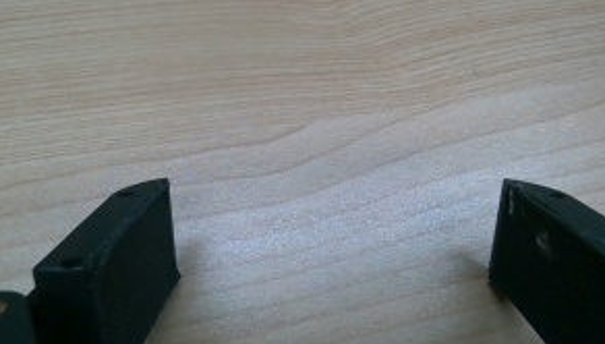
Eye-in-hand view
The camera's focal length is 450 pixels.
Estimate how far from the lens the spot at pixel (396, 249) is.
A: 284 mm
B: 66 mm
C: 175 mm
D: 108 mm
D

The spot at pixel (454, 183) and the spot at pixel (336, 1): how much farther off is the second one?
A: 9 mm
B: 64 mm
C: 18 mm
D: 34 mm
D

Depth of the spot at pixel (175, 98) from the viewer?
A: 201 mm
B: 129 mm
B

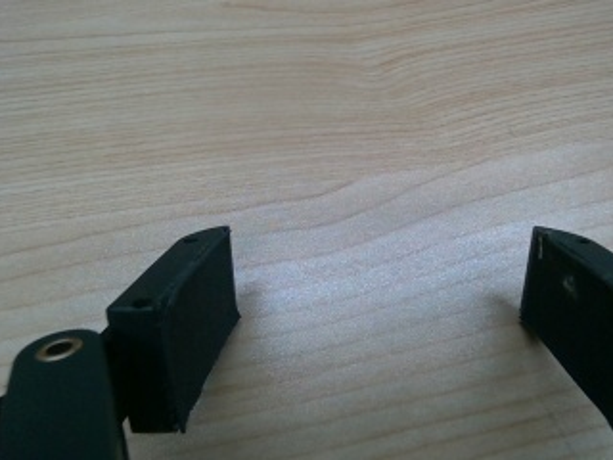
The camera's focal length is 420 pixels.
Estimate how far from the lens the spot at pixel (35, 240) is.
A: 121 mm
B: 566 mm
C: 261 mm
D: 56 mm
A

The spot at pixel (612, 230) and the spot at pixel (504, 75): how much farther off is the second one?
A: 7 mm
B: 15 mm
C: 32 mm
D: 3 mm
C

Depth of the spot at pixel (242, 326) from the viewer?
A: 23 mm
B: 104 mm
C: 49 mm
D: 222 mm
B

